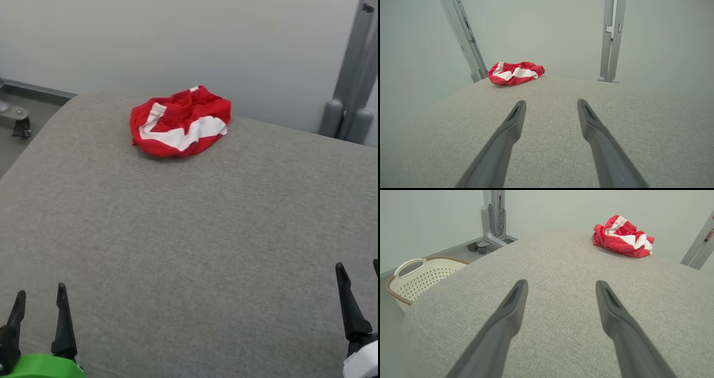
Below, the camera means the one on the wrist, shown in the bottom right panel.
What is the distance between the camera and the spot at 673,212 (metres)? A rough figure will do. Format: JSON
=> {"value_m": 0.63}
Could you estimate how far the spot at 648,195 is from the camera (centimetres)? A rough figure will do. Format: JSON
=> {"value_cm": 64}
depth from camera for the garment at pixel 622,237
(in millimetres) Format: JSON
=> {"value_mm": 381}
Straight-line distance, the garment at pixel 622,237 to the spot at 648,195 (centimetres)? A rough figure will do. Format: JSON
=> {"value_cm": 43}
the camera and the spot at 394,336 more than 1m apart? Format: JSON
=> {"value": false}
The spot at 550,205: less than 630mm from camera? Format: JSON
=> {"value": false}
